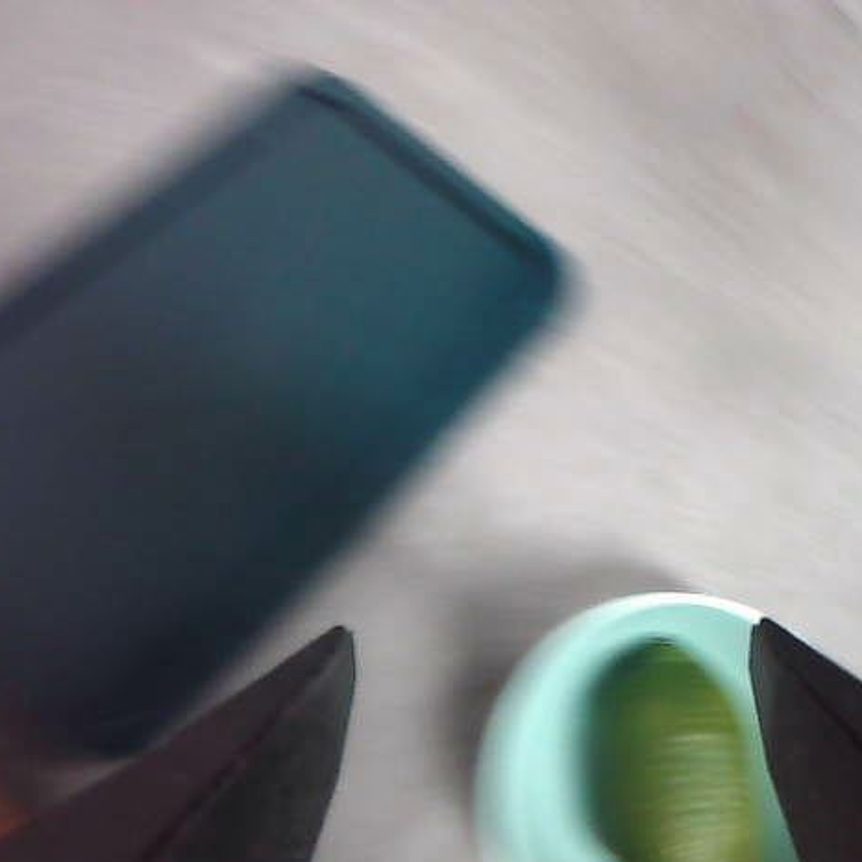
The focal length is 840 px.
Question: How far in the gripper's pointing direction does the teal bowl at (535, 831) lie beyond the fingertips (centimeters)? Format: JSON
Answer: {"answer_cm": 12.2}

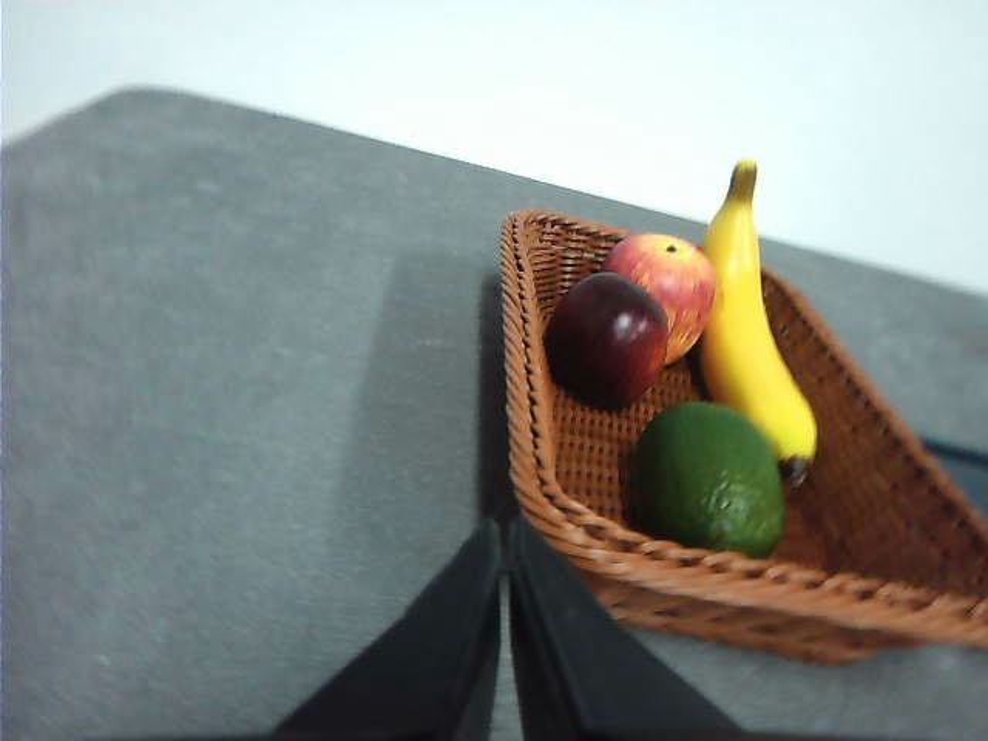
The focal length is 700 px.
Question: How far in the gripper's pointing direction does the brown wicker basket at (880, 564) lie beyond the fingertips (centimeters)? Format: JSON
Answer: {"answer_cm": 14.6}

